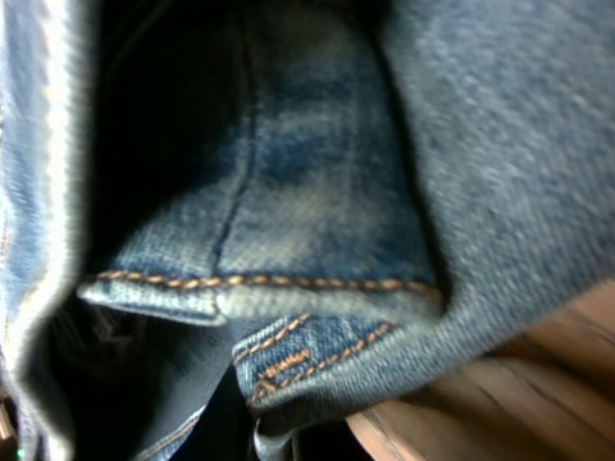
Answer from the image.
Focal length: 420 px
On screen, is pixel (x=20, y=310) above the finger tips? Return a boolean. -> true
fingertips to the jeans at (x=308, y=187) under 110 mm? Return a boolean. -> true
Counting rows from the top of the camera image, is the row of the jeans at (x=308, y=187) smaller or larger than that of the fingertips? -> smaller
